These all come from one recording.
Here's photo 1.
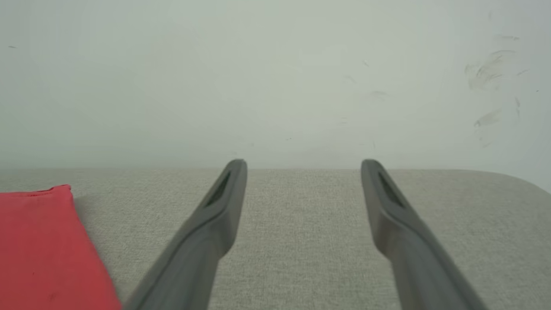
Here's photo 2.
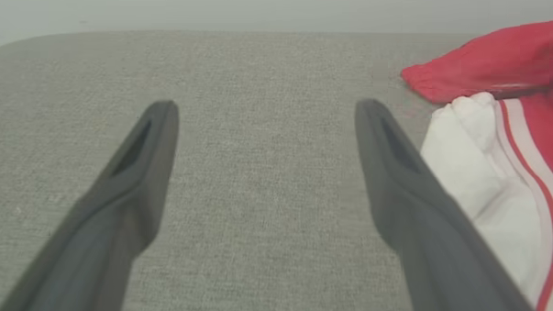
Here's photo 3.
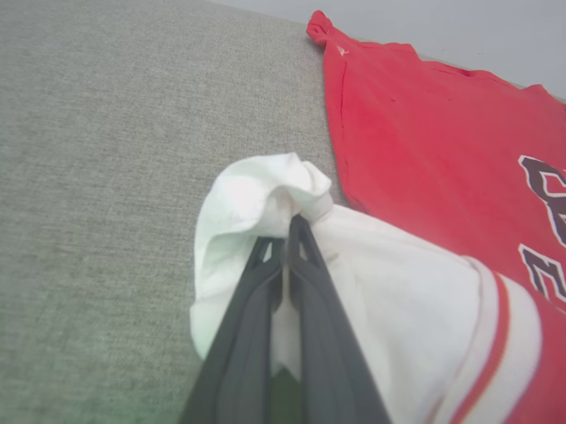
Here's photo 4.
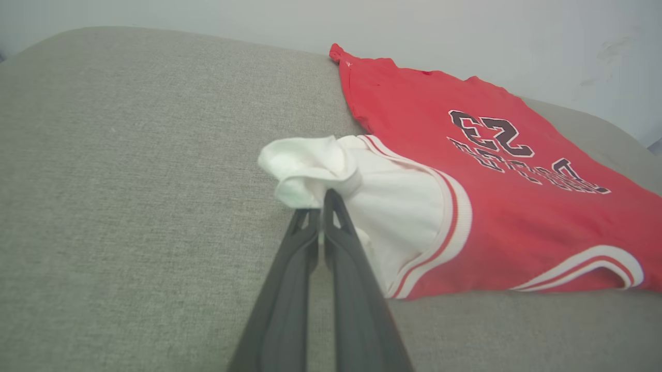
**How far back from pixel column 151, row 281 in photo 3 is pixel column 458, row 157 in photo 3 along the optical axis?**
~7.6cm.

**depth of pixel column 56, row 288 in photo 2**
~6.6cm.

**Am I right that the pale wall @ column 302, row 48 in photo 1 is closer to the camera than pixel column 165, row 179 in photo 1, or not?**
No.

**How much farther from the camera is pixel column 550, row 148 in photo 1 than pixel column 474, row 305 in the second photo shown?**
43.4cm.

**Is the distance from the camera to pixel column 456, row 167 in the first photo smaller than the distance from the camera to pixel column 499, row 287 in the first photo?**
No.

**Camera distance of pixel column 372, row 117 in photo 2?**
~9.6cm.

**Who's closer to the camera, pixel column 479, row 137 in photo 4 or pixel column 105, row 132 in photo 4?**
Pixel column 105, row 132 in photo 4.

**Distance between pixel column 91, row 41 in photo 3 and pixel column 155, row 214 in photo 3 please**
~14.9cm.

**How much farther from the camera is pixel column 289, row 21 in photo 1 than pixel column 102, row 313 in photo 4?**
33.3cm.

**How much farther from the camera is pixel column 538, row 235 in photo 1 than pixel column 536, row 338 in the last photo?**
8.5cm.

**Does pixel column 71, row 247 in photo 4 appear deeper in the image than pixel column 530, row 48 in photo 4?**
No.

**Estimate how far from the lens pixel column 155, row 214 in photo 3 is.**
~11.9cm.

